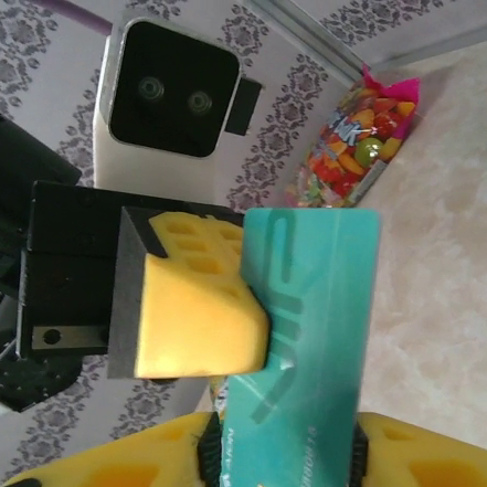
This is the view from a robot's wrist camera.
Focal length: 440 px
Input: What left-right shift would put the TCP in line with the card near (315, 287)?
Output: Right by 0.6 cm.
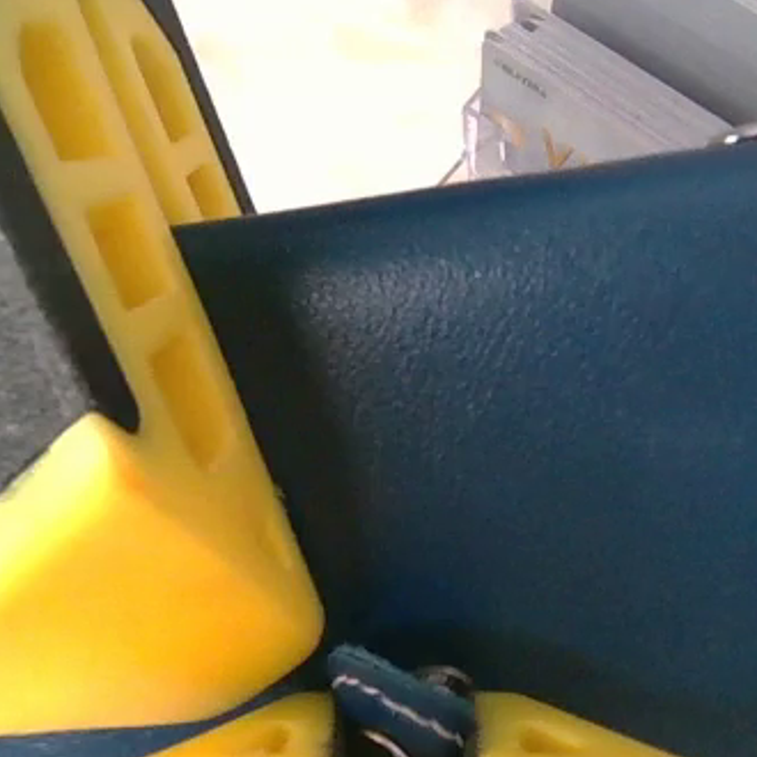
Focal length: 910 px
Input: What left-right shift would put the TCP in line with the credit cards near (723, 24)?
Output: Right by 7.4 cm.
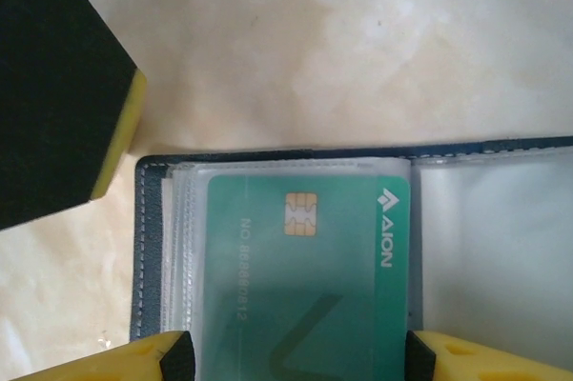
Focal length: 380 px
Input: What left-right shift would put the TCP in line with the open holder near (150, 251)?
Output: Left by 4.9 cm.
